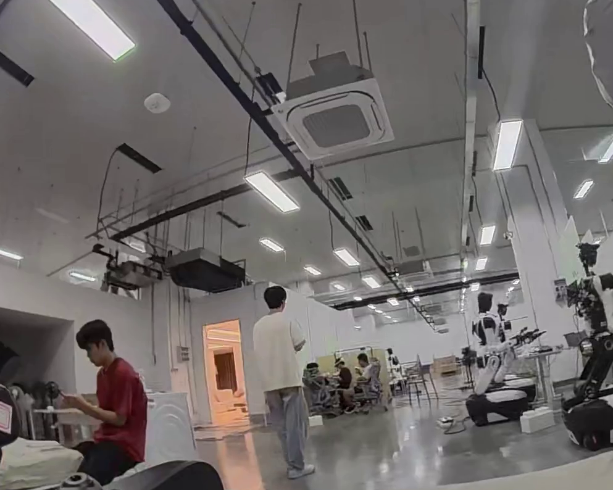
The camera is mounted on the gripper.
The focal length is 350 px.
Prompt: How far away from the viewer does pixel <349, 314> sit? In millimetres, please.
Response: 8542 millimetres

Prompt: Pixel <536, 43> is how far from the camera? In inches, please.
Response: 163.5 inches

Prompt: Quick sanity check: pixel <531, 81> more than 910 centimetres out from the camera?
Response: Nope

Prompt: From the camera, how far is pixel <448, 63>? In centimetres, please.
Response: 500.5 centimetres

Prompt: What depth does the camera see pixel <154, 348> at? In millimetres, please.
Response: 7809 millimetres

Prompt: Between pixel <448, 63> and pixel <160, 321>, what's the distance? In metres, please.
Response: 7.881 metres

